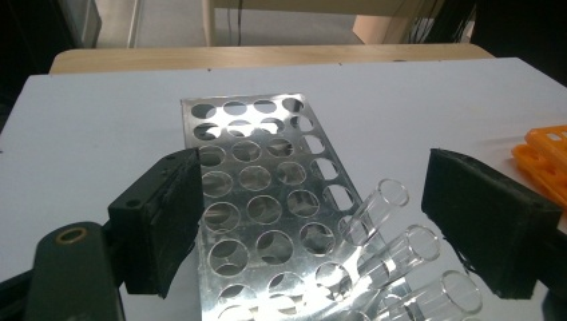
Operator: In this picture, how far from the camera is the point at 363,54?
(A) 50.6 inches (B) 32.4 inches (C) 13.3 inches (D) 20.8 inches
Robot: D
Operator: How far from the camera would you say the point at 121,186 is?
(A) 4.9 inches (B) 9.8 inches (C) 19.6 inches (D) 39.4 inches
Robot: B
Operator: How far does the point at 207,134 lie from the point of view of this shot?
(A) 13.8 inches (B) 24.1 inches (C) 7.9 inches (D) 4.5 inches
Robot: C
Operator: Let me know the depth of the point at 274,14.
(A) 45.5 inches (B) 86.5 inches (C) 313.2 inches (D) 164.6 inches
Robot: B
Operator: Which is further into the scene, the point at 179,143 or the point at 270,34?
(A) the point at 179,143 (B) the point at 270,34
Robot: B
